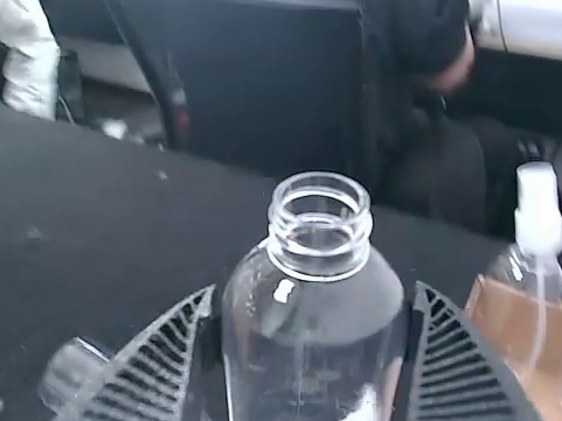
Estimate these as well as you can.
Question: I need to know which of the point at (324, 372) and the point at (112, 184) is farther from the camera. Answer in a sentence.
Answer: In this photo, of the point at (324, 372) and the point at (112, 184), the more distant one is the point at (112, 184).

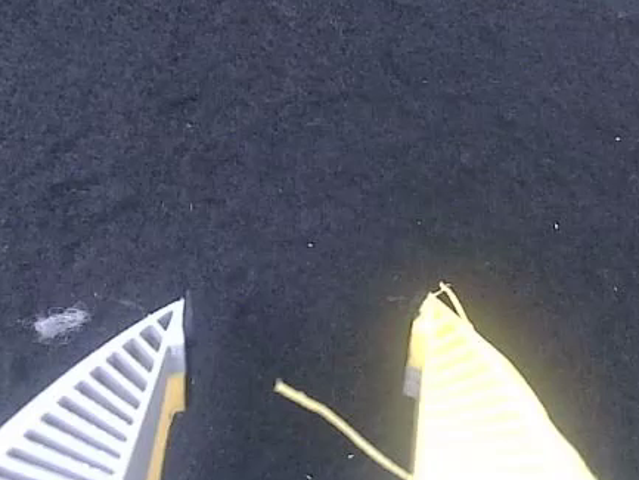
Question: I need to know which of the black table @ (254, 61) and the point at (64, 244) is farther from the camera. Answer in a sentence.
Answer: In this photo, of the black table @ (254, 61) and the point at (64, 244), the more distant one is the black table @ (254, 61).

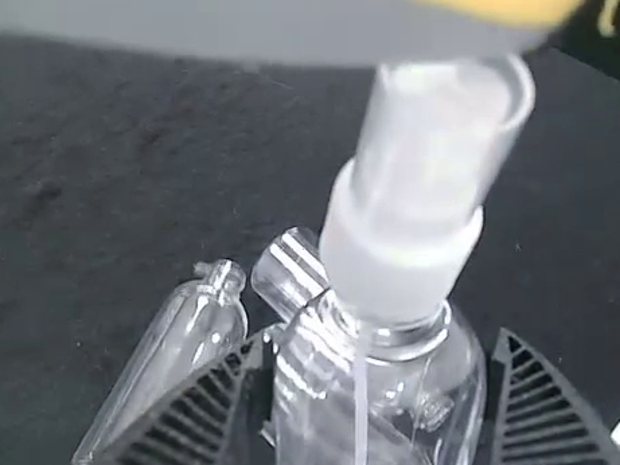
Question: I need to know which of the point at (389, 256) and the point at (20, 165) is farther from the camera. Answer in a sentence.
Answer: In this photo, of the point at (389, 256) and the point at (20, 165), the more distant one is the point at (20, 165).

